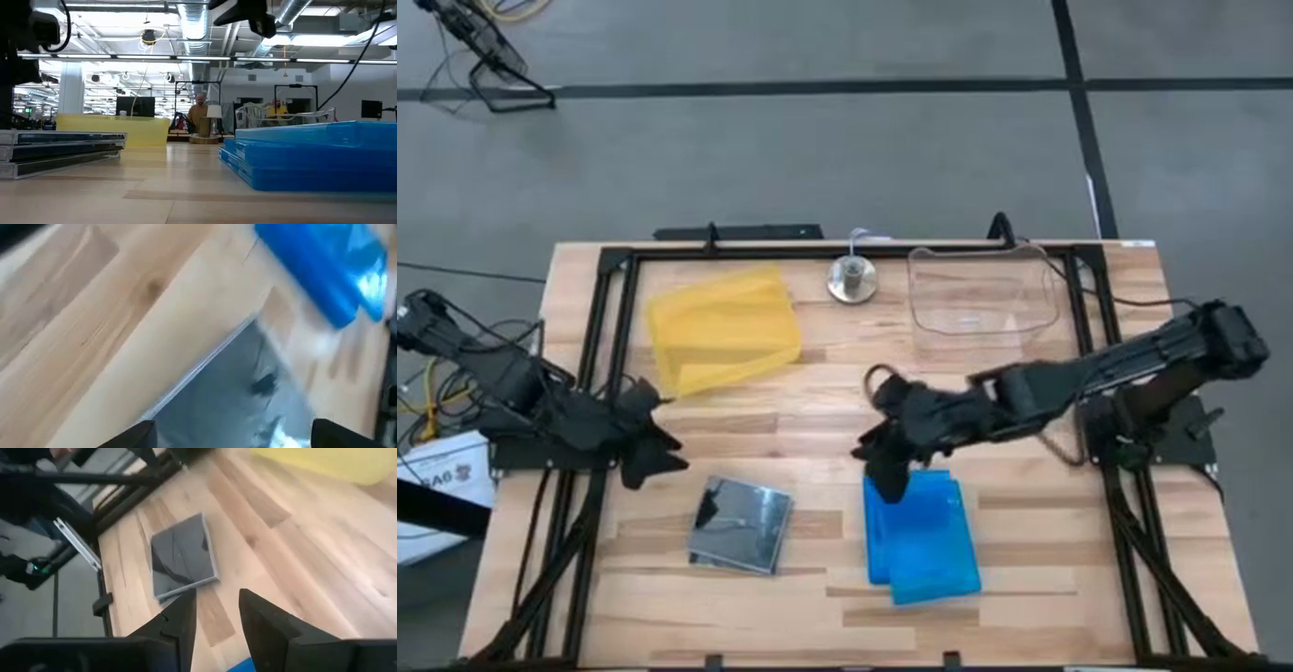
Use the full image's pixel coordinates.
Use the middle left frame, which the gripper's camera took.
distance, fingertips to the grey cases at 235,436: 0.167 metres
